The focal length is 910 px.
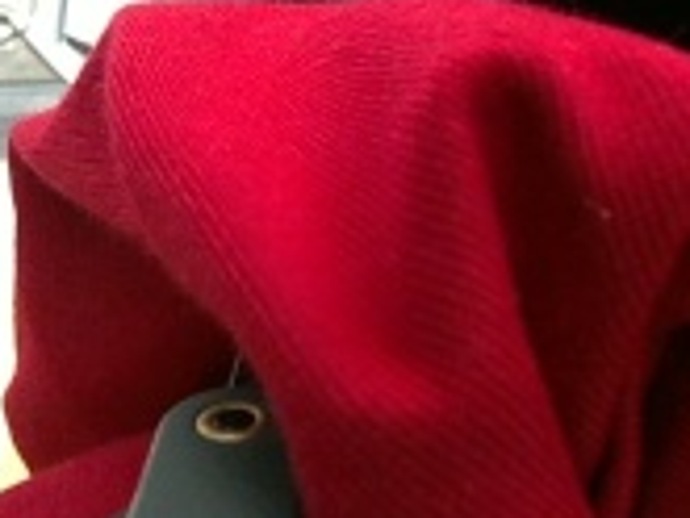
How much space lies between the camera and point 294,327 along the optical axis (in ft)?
0.214

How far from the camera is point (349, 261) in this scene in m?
0.068

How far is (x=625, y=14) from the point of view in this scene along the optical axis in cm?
126.7

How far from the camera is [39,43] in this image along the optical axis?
213.7 centimetres

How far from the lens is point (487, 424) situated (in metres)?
0.062

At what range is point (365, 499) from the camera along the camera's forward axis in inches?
2.46

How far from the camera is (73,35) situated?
7.213 ft

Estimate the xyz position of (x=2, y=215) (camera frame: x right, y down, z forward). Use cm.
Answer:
(-17.4, -2.3, 46.9)

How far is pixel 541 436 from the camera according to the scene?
6.3 centimetres

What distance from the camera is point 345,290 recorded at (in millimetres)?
67
